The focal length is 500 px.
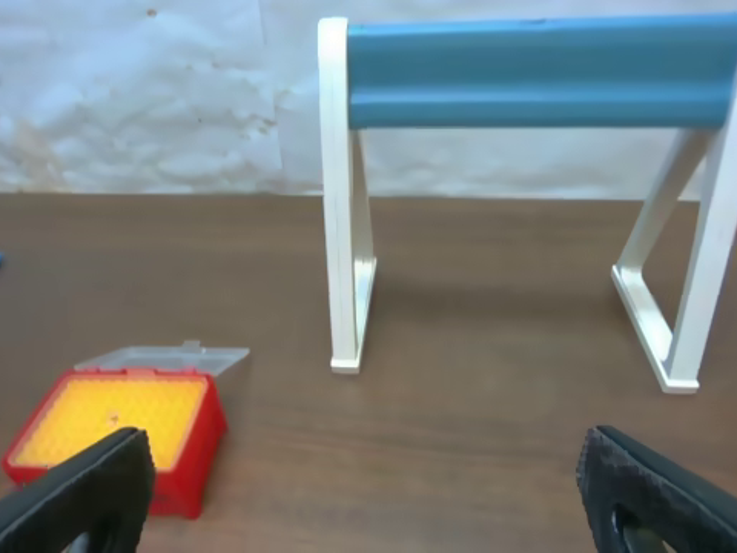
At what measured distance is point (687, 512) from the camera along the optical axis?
0.225ft

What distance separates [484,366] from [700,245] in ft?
0.647

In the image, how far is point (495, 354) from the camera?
47.2 centimetres

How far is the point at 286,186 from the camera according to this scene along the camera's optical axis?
74.2cm

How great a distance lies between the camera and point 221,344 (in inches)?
19.60

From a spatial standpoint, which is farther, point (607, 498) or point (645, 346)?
point (645, 346)

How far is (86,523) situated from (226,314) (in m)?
0.474

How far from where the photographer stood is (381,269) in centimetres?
58.9

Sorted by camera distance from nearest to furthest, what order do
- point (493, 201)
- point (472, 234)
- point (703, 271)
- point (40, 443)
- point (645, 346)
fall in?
point (40, 443) < point (703, 271) < point (645, 346) < point (472, 234) < point (493, 201)

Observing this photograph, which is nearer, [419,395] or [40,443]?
[40,443]

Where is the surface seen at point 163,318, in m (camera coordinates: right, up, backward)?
(-0.219, -0.045, -0.535)

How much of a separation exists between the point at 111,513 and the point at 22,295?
2.014ft

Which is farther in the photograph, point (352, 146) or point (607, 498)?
point (352, 146)

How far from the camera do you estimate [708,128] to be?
14.17 inches

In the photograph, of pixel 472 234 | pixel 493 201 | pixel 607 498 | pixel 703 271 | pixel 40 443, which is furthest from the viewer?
pixel 493 201

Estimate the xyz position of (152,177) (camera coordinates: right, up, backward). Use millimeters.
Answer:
(-329, 151, -761)

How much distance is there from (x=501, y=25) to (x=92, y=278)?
1.723 feet

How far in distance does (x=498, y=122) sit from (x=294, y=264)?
0.320 metres

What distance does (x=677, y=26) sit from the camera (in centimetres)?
32.8

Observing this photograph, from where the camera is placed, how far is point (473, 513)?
1.147 feet

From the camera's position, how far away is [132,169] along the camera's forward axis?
0.757 meters

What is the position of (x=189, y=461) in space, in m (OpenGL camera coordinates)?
(-0.124, -0.129, -0.346)

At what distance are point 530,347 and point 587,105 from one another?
227 millimetres
